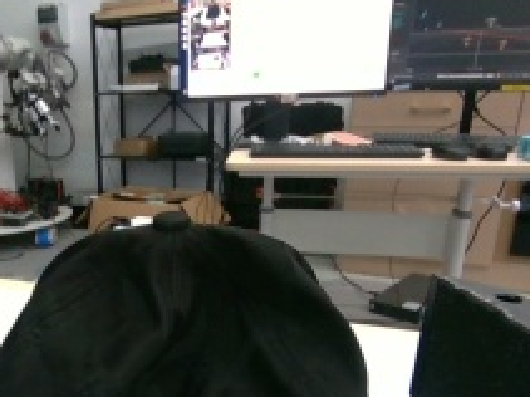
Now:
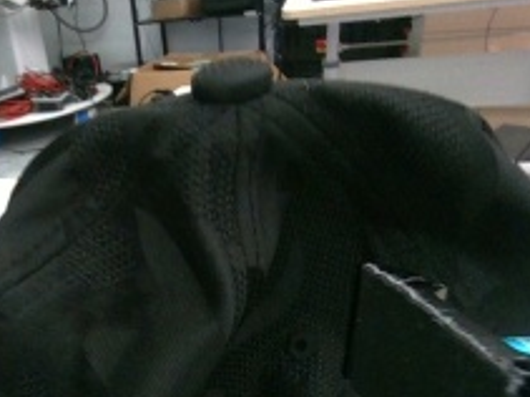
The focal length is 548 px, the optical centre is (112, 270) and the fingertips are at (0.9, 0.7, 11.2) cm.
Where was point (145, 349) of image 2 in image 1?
[121, 345]
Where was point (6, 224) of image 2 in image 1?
[46, 284]
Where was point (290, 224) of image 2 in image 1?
[199, 295]
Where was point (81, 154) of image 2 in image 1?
[94, 249]
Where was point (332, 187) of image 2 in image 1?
[220, 277]
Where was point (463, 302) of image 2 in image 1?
[285, 341]
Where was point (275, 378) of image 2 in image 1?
[188, 382]
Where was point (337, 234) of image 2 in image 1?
[224, 302]
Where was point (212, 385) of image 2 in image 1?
[154, 381]
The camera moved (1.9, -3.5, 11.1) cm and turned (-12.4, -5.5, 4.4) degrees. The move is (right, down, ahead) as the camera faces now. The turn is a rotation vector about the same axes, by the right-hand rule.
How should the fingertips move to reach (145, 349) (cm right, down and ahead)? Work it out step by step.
Match in image 1: (121, 345)
Lens distortion: small
Corrected for the turn = (121, 345) rotated by (12.4, 5.5, -4.4) degrees = (175, 223)
Parallax in y = 223 − 349 = -126 px
Pixels from centre = 223 − 270 = -47 px
Depth = (focal length × move down − pixels from centre × move ahead) ÷ parallax = (548 × (-3.5) − (-47) × 11.1) ÷ (-126) = (-1918 − (-521.7)) ÷ (-126) = -1396.3 ÷ (-126) = 11.1 cm
Right of the camera = (x − centre x) × depth ÷ focal length = (145 − 112) × 11.1 ÷ 548 = 0.7 cm
Down from the camera = (y − centre y) × depth ÷ focal length = (349 − 270) × 11.1 ÷ 548 = 1.6 cm
Offset = (right, down, depth) − fingertips = (0.7, 1.6, 11.1) − (0.9, 0.7, 11.2) = (-0.2, 0.9, -0.1) cm
Between the fingers? yes
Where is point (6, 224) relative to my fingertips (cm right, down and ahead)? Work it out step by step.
Match in image 1: (46, 284)
Lens distortion: small
Corrected for the turn = (46, 284) rotated by (12.4, 5.5, -4.4) degrees = (95, 168)
Parallax in x = 95 − 6 = 89 px
Pixels from centre = 95 − 112 = -17 px
Depth = (focal length × move right − pixels from centre × move ahead) ÷ parallax = (548 × 1.9 − (-17) × 11.1) ÷ 89 = (1041.2 − (-188.7)) ÷ 89 = 1229.9 ÷ 89 = 13.8 cm
Right of the camera = (x − centre x) × depth ÷ focal length = (6 − 112) × 13.8 ÷ 548 = -2.7 cm
Down from the camera = (y − centre y) × depth ÷ focal length = (224 − 270) × 13.8 ÷ 548 = -1.2 cm
Offset = (right, down, depth) − fingertips = (-2.7, -1.2, 13.8) − (0.9, 0.7, 11.2) = (-3.6, -1.9, 2.6) cm
Between the fingers? no
